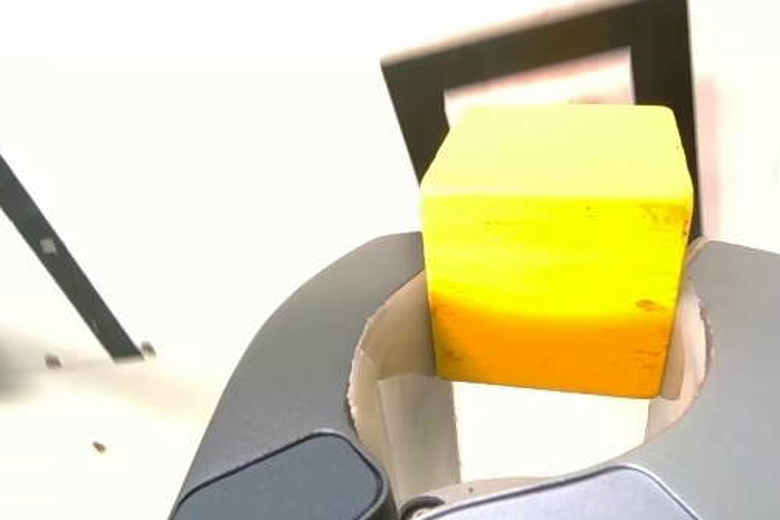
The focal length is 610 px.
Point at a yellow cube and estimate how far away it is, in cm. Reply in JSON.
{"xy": [559, 205], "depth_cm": 8.8}
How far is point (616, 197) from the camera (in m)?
0.085
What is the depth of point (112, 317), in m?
0.296
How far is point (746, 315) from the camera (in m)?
0.083
